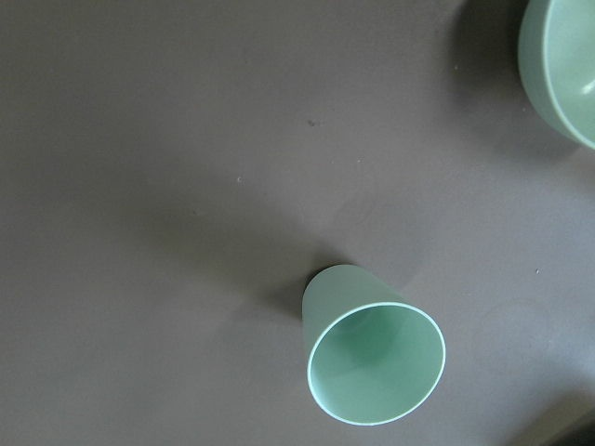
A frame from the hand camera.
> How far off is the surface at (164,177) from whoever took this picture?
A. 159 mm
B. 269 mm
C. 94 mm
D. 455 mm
B.
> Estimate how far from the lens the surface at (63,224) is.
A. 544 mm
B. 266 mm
B.
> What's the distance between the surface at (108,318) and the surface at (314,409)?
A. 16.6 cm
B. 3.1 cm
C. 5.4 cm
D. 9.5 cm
A.
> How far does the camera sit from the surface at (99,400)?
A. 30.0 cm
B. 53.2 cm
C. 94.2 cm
A.
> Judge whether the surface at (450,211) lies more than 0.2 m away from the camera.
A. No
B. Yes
B.
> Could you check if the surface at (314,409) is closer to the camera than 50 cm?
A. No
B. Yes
B.
